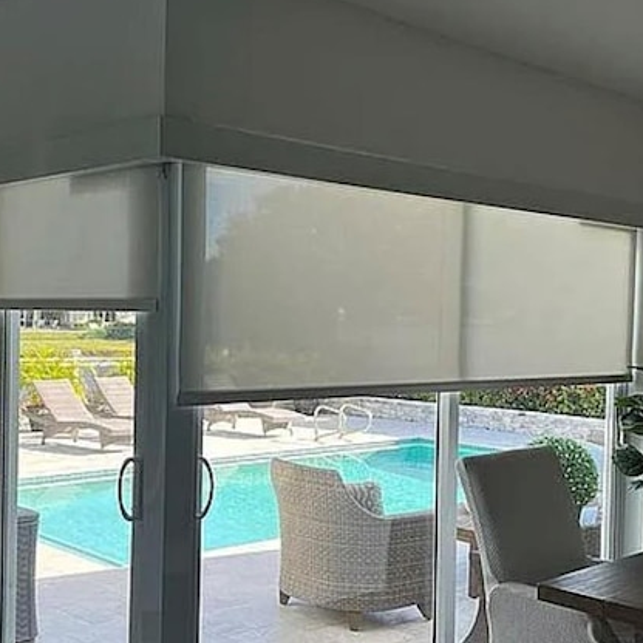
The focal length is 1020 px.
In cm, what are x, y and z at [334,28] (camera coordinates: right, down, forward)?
(4, -85, 301)

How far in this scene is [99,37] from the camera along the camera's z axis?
2838 millimetres

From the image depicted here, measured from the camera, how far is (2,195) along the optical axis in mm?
3254

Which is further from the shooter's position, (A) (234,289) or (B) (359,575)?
(B) (359,575)

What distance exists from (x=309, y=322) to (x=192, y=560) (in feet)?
2.47

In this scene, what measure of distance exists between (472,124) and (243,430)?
51.1 inches

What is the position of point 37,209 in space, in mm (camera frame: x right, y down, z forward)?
(-860, -340, 3083)

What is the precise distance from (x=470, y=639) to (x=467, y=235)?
58.9 inches

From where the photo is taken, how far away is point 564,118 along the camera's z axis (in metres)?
3.90

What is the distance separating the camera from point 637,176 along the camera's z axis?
4277 millimetres

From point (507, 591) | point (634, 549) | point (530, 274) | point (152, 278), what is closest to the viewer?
point (152, 278)

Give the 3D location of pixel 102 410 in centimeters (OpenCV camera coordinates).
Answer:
(-65, 27, 304)

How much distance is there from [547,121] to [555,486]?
133 centimetres

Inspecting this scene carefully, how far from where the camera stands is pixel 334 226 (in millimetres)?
3046

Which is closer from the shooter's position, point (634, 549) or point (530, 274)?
point (530, 274)

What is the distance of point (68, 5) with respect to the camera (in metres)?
2.96

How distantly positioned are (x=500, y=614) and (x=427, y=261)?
1137mm

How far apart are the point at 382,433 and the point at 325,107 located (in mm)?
1115

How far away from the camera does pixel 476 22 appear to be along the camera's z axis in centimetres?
319

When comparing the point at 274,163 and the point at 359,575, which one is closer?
the point at 274,163

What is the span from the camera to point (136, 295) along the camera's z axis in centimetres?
272

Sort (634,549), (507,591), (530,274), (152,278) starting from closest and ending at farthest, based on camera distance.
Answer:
(152,278), (507,591), (530,274), (634,549)

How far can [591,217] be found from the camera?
157 inches
